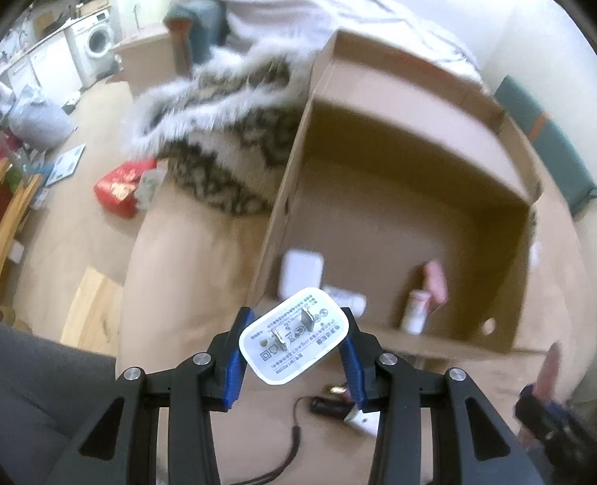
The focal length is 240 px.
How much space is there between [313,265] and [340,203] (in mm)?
82

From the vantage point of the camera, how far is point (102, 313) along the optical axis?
1.602 feet

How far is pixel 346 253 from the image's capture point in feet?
0.877

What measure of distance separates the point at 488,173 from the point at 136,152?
42.9 cm

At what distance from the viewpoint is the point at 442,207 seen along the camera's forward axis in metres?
0.281

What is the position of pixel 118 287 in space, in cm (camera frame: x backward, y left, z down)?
(-52.8, 50.4, 12.1)

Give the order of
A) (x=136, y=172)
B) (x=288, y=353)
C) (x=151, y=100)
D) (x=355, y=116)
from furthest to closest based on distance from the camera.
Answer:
(x=136, y=172) > (x=151, y=100) > (x=355, y=116) > (x=288, y=353)

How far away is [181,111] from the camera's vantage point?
243 mm

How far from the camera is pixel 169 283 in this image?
0.240m

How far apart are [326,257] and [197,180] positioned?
0.182m

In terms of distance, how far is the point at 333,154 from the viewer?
0.261m

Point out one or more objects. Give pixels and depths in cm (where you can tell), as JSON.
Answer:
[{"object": "furry patterned cushion", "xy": [219, 141], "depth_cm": 24.0}, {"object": "cardboard box", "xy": [504, 344]}, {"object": "white earbud case", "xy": [301, 271], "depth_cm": 24.4}, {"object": "upright pill bottle", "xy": [415, 312], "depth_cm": 23.9}, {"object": "white plug adapter", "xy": [294, 341], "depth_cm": 8.2}, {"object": "pink charm", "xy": [436, 281], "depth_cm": 24.3}]

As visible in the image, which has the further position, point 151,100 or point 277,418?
point 151,100

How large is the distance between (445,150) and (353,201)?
0.124 meters

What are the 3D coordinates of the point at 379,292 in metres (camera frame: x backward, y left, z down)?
(-0.261, -0.093, 0.057)

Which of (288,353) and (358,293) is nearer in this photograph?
(288,353)

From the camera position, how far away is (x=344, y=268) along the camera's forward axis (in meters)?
0.264

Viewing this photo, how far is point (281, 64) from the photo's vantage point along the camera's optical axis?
0.228m
